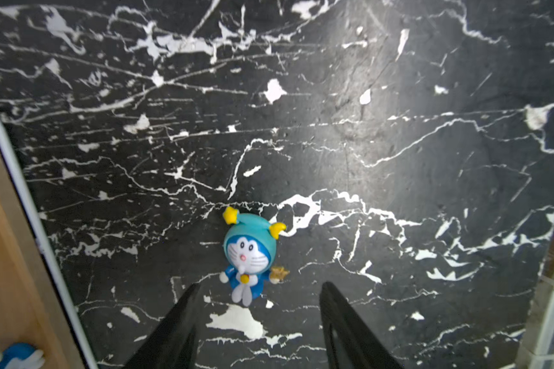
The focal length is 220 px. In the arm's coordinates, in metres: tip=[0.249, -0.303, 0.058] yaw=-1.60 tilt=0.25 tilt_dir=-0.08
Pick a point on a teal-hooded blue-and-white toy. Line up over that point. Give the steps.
Teal-hooded blue-and-white toy: pixel (249, 255)
Going straight down, the gripper lands at: (264, 266)
Gap right in the image ≈ -0.007 m
Gap up in the image ≈ 0.007 m
Image right, in the arm's axes = (cos(yaw), sin(yaw)) = (cos(-1.60), sin(-1.60)) = (-0.029, -1.000)
Image up, in the arm's axes = (-sin(yaw), cos(yaw)) = (1.000, -0.029)
Move = gap right · image right + gap up · image up = -0.007 · (-0.029, -1.000) + 0.007 · (1.000, -0.029) = (0.007, 0.007) m
Goal = tip + move = (0.249, -0.303) + (0.007, 0.007) = (0.256, -0.296) m
Distance to move = √(0.007² + 0.007²) = 0.010 m
Already lined up (within 0.02 m)? 0.010 < 0.02, so yes
